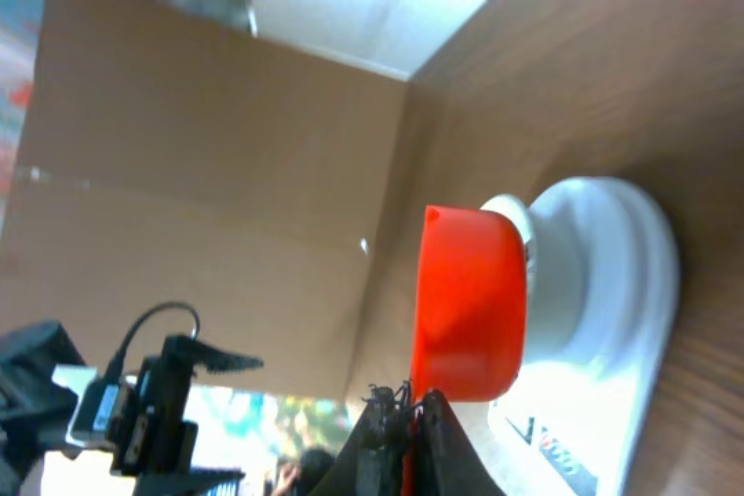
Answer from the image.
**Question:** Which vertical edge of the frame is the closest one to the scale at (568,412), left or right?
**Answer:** right

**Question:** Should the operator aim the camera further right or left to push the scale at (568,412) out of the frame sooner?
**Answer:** left

